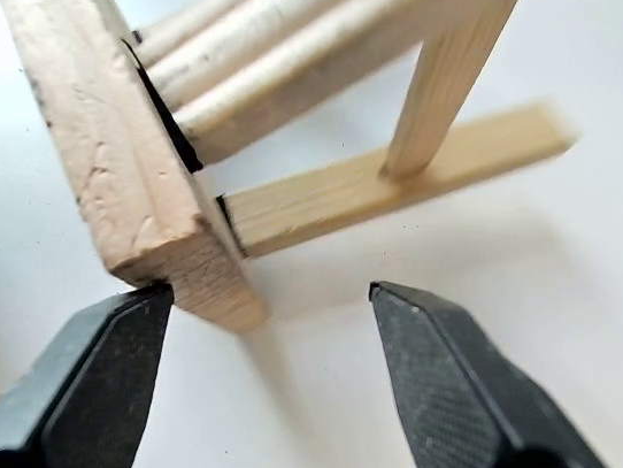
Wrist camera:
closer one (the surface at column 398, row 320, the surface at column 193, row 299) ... surface at column 398, row 320
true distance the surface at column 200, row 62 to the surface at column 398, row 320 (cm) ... 8.2
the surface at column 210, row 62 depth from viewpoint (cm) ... 9.4
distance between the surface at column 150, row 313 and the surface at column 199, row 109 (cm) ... 5.4
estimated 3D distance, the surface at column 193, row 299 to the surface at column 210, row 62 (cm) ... 6.7
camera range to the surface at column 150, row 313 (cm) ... 7.7
